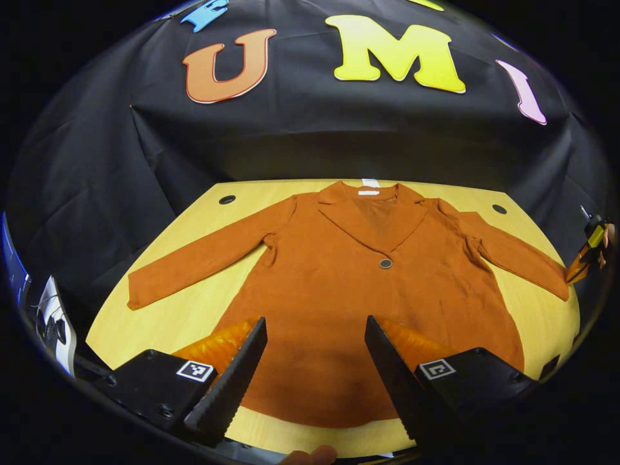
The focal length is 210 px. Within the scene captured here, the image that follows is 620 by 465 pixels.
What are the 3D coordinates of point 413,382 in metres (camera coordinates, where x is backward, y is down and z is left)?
(-0.058, 0.074, -0.044)

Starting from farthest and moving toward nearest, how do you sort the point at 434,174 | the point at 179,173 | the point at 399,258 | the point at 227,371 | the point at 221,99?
the point at 179,173 → the point at 434,174 → the point at 221,99 → the point at 399,258 → the point at 227,371

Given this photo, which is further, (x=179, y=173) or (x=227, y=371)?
(x=179, y=173)

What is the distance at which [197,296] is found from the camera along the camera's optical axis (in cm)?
30.1

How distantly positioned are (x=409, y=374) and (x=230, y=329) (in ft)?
0.355

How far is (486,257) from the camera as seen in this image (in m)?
0.288

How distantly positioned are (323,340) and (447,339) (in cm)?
16.8

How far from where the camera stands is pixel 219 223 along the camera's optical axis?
1.588ft

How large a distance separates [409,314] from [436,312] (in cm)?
4.2

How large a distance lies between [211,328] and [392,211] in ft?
1.435

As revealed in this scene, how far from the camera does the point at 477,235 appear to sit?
1.071 feet

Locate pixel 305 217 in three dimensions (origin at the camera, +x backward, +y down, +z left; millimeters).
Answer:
(-453, -36, 11)

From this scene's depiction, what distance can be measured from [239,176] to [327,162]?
11.93 inches

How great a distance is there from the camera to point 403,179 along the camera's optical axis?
1.789 feet

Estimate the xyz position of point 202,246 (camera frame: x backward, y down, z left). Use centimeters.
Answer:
(-40.6, 3.3, 23.4)

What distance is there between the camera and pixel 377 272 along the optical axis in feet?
1.004

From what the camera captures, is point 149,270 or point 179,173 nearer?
point 149,270

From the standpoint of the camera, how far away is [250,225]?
1.469 feet

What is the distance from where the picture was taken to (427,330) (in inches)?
8.26

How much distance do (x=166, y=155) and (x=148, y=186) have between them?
14.8 cm

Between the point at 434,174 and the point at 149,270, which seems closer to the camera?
the point at 149,270

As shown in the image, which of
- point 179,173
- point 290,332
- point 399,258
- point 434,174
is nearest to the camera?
point 290,332

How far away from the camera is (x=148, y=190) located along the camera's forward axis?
0.583 metres
